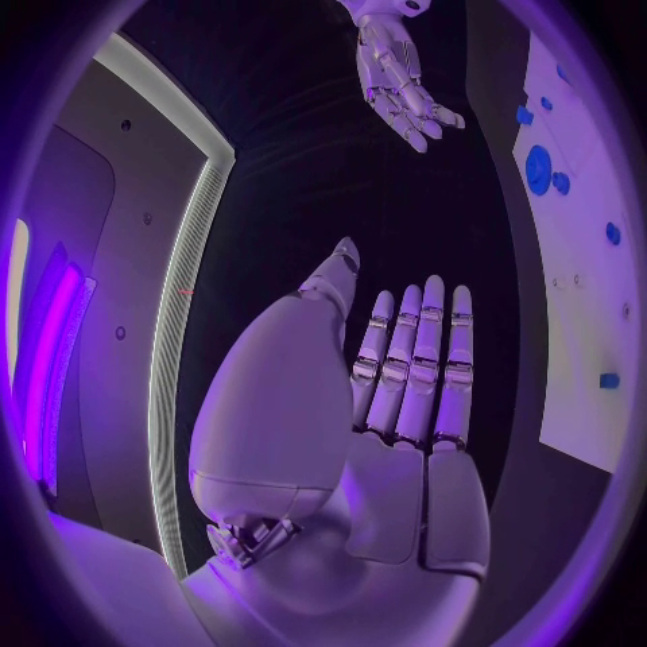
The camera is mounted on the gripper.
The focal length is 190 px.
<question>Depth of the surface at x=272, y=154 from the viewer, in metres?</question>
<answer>1.047 metres</answer>
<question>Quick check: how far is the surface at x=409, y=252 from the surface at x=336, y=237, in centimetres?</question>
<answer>30.9 centimetres</answer>
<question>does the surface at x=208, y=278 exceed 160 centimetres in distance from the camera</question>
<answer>No</answer>
